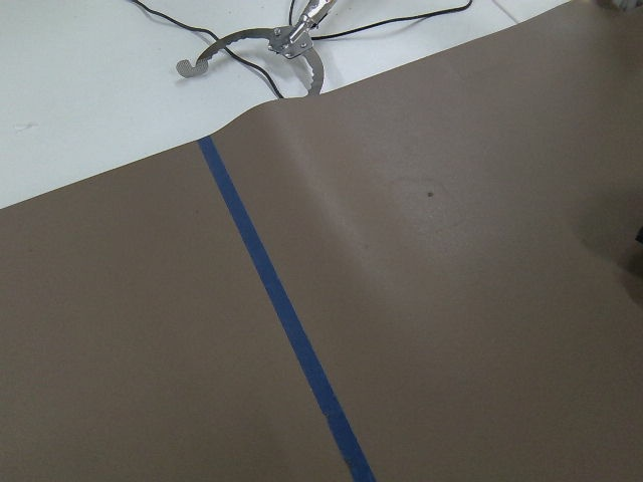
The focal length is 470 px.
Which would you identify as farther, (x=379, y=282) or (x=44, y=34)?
(x=44, y=34)

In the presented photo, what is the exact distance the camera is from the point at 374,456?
23.5 cm

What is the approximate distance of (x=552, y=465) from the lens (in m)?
0.231

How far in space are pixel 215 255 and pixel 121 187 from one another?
0.088 metres

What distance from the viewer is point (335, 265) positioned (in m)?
0.288

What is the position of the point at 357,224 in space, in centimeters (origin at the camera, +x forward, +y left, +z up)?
(30.2, -2.3, 1.3)

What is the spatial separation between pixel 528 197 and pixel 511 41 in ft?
0.514

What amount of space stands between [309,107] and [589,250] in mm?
214

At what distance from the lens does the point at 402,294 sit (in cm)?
27.8

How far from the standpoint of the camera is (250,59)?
53.2 cm

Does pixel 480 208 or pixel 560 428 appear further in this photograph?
pixel 480 208

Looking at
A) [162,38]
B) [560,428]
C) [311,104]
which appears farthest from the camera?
[162,38]

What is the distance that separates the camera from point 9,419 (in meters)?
0.247

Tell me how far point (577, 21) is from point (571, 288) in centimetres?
25.6

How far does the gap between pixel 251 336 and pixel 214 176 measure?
0.389 ft

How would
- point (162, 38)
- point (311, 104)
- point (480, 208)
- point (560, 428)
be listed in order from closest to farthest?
point (560, 428) → point (480, 208) → point (311, 104) → point (162, 38)

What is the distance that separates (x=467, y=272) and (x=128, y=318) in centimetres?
20.4

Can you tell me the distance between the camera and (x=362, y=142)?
1.101 ft

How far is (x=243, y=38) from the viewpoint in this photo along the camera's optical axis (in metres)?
0.526

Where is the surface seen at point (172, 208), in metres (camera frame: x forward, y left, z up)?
(0.310, 0.099, 0.024)

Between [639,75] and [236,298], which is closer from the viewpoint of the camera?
[236,298]

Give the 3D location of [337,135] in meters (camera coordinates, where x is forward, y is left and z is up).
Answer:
(0.339, -0.011, 0.079)

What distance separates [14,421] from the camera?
24.6 cm
